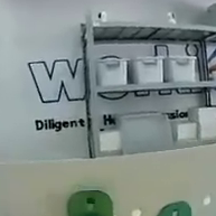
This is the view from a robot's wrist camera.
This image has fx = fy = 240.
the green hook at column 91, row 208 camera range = 11.8 centimetres
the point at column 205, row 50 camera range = 276.8 centimetres
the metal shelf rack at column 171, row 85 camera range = 208.4 centimetres
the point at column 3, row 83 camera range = 236.2 centimetres
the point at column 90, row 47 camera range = 190.8 centimetres
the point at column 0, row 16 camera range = 233.2 centimetres
